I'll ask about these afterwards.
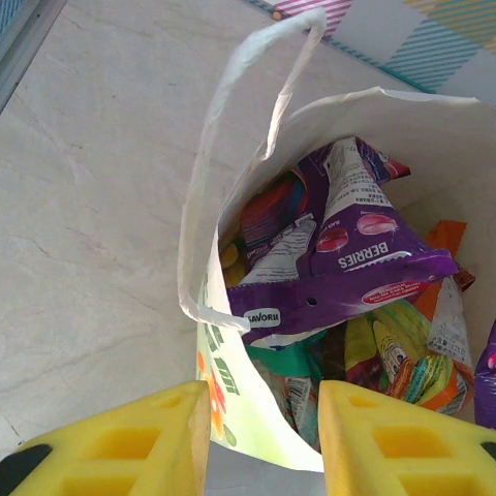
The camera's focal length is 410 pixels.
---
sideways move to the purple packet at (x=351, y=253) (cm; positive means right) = +4
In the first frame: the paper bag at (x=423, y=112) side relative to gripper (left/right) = right
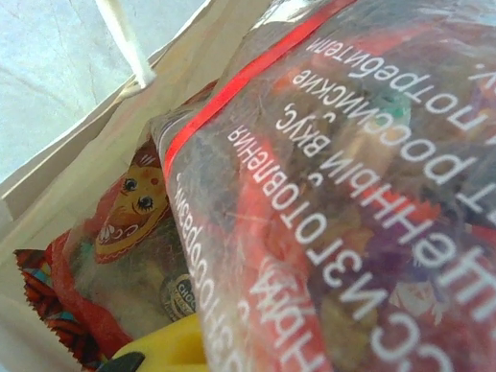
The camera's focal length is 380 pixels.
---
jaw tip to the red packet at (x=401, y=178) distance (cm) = 5
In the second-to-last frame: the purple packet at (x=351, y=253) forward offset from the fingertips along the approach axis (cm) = 10
